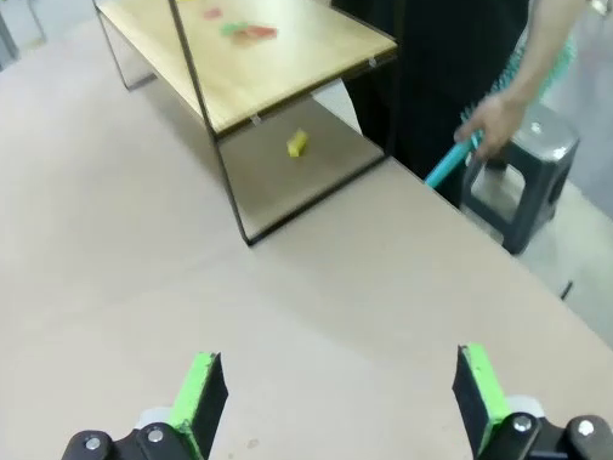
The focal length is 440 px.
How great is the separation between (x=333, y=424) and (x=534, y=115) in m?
1.221

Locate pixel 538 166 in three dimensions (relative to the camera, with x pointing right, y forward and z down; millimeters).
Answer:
(659, 1117, -179)

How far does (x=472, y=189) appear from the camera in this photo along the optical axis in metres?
1.393

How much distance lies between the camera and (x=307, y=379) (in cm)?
37.6

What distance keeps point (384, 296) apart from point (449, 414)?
0.130 m

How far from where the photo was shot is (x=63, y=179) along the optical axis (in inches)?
21.85

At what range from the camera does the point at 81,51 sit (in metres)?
0.767

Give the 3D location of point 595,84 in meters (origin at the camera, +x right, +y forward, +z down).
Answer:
(1.560, 1.913, -0.785)

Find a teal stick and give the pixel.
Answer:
[449, 162]

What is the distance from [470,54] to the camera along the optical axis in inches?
23.16

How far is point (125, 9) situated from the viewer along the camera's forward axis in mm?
510

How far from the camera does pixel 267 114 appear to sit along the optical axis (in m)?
0.353

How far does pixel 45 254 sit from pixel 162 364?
0.752ft

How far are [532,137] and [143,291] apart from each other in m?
1.153

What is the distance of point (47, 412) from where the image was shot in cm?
36.5

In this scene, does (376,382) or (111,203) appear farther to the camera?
(111,203)

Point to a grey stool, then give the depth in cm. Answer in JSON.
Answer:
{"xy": [529, 162], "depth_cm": 113.8}

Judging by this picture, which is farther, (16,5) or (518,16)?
(16,5)

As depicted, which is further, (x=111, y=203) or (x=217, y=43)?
(x=111, y=203)
